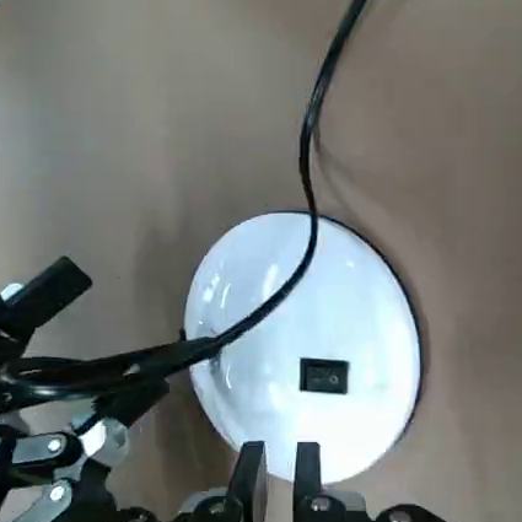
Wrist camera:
**Edge to edge, how wide is the small black switch, in meters? Number only.**
0.016

**What's the z-distance of the small black switch from the camera, in meters? Number only.**
0.224

